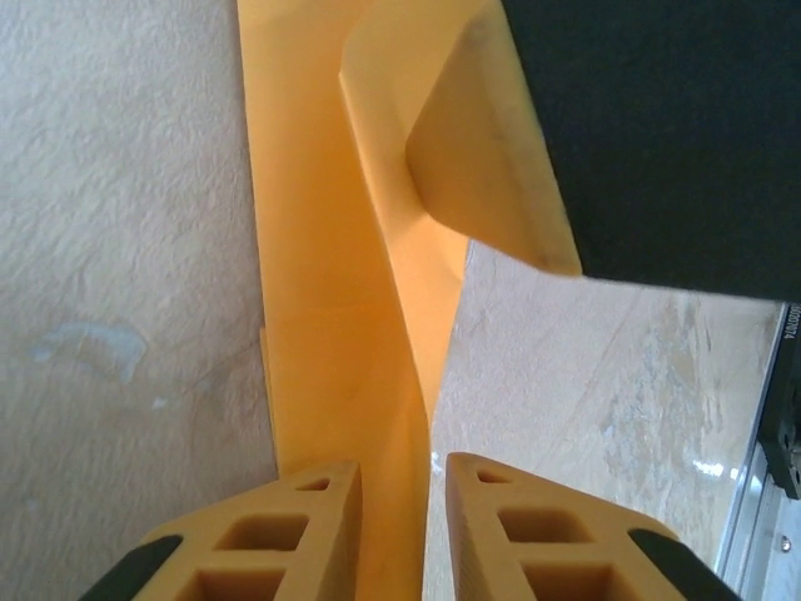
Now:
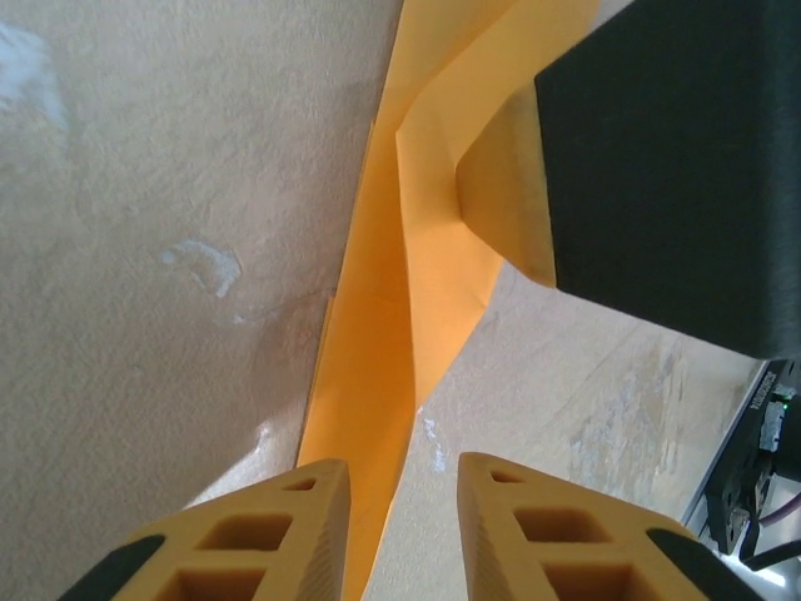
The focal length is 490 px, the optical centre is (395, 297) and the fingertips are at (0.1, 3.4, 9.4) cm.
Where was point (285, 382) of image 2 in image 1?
[239, 460]
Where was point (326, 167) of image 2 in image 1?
[228, 195]
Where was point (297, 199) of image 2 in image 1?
[200, 241]
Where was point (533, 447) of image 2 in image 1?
[560, 447]
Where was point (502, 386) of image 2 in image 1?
[508, 390]
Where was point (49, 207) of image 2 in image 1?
out of view
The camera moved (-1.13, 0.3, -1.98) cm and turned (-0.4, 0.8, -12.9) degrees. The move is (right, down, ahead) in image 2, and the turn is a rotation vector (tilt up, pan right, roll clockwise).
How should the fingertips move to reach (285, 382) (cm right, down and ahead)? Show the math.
Match in image 1: (239, 460)
Lens distortion: small
Without the rotation = (239, 460) rotated by (0.4, -0.8, 12.9) degrees = (200, 417)
Parallax in x = 200 - 285 = -85 px
Pixels from centre = 200 - 395 = -195 px
Depth = (focal length * move right - pixels from centre * move ahead) / parallax = (490 * (-1.13) - (-195) * (-1.98)) / (-85) = (-553.7 - 386.1) / (-85) = -939.8 / (-85) = 11.1 cm
Right of the camera = (x - centre x) * depth / focal length = (285 - 395) * 11.1 / 490 = -2.5 cm
Down from the camera = (y - centre y) * depth / focal length = (382 - 297) * 11.1 / 490 = 1.9 cm
From the fingertips = (right, down, depth) - fingertips = (-2.5, 1.9, 11.1) - (0.1, 3.4, 9.4) = (-2.6, -1.5, 1.7) cm
Between the fingers? no
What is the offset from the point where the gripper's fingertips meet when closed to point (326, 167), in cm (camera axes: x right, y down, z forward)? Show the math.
Match in image 1: (228, 195)
Lens distortion: small
Without the rotation = (228, 195) rotated by (0.4, -0.8, 12.9) degrees = (248, 155)
Parallax in x = 248 - 326 = -78 px
Pixels from centre = 248 - 395 = -147 px
Depth = (focal length * move right - pixels from centre * move ahead) / parallax = (490 * (-1.13) - (-147) * (-1.98)) / (-78) = (-553.7 - 291.06) / (-78) = -844.76 / (-78) = 10.8 cm
Right of the camera = (x - centre x) * depth / focal length = (326 - 395) * 10.8 / 490 = -1.5 cm
Down from the camera = (y - centre y) * depth / focal length = (167 - 297) * 10.8 / 490 = -2.9 cm
From the fingertips = (right, down, depth) - fingertips = (-1.5, -2.9, 10.8) - (0.1, 3.4, 9.4) = (-1.6, -6.3, 1.4) cm
Between the fingers? no
